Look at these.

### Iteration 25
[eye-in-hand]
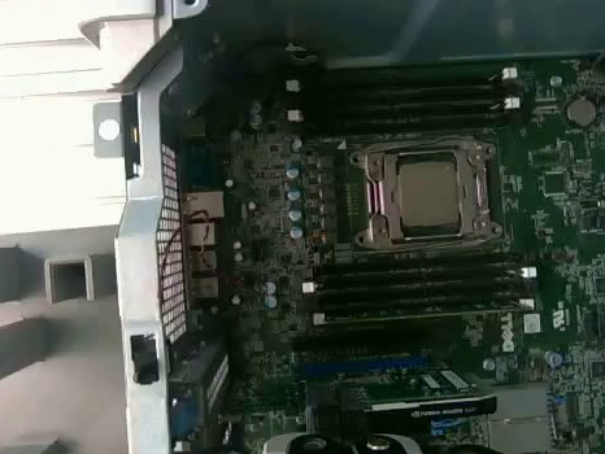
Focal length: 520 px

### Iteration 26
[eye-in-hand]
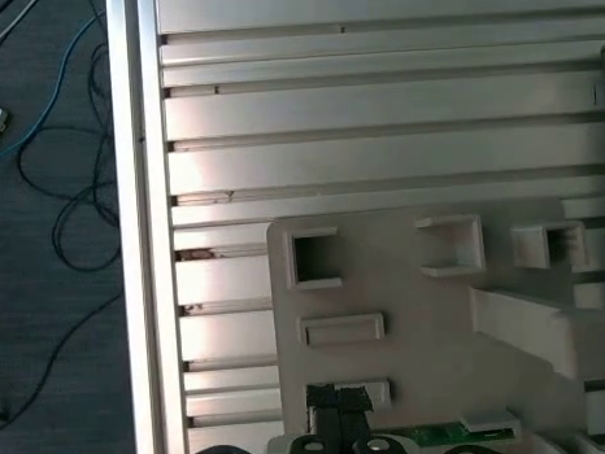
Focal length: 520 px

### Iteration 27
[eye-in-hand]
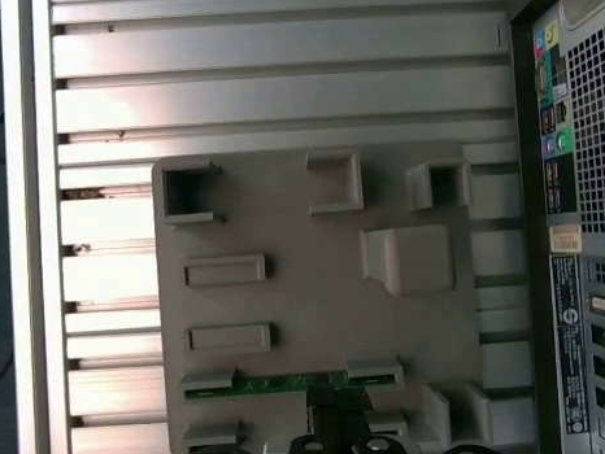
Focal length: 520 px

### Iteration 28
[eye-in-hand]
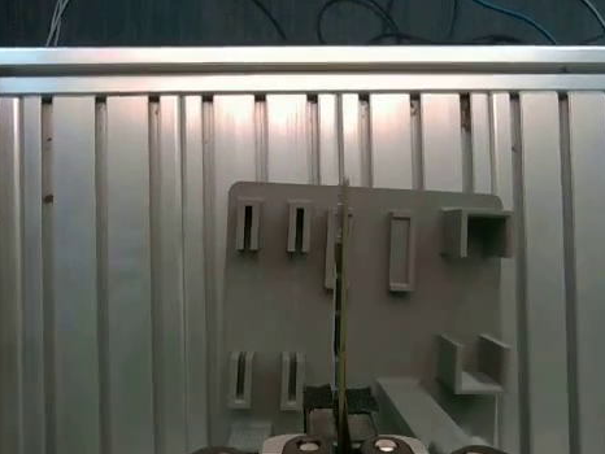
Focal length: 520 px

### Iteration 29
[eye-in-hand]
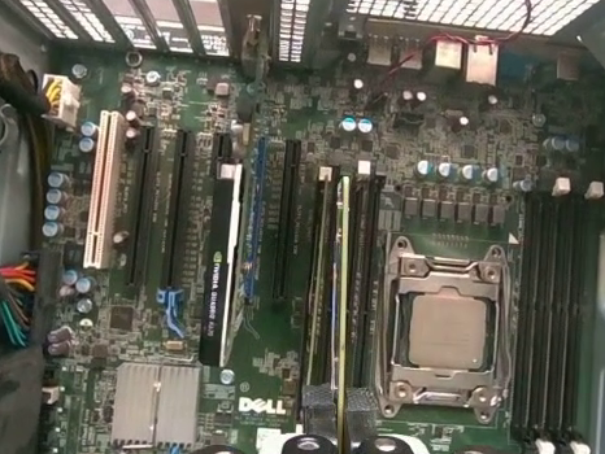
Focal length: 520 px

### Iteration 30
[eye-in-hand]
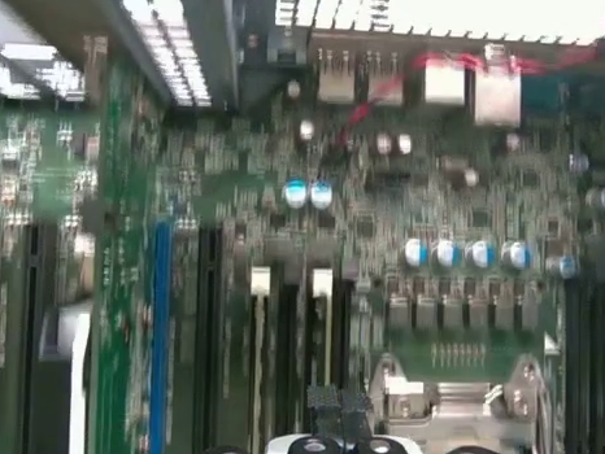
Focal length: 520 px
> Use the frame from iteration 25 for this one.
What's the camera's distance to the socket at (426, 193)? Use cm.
35.2 centimetres
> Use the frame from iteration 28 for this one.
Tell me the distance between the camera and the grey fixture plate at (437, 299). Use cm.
38.8 centimetres
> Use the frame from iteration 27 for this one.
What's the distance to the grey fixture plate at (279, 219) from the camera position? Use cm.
35.6 centimetres
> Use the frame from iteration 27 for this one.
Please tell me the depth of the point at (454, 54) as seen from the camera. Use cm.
36.5 centimetres
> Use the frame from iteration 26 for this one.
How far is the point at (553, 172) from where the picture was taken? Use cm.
38.0 centimetres
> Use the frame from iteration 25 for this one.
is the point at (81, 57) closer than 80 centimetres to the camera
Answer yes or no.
Yes
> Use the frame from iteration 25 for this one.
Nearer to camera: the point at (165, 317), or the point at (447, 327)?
The point at (165, 317)
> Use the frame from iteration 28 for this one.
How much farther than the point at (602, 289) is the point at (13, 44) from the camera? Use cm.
80.4 centimetres
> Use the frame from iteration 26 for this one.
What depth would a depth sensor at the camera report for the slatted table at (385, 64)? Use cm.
37.7 centimetres
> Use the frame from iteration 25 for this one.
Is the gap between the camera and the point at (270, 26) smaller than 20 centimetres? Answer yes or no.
No
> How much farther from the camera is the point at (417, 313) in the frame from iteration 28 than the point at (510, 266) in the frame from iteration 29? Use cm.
8.5 centimetres
